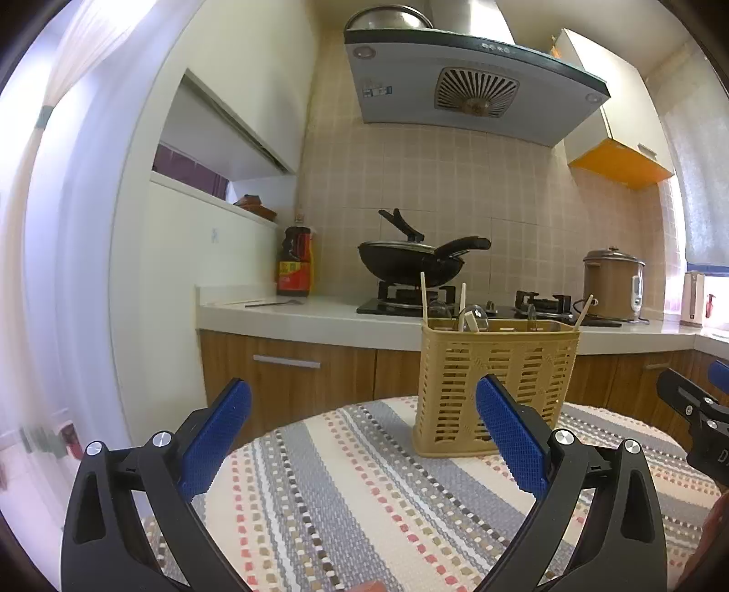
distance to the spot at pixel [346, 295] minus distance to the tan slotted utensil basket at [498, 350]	83 centimetres.
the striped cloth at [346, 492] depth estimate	21 centimetres.
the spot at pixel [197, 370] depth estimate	54 centimetres.
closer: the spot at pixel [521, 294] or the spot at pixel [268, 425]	The spot at pixel [268, 425].
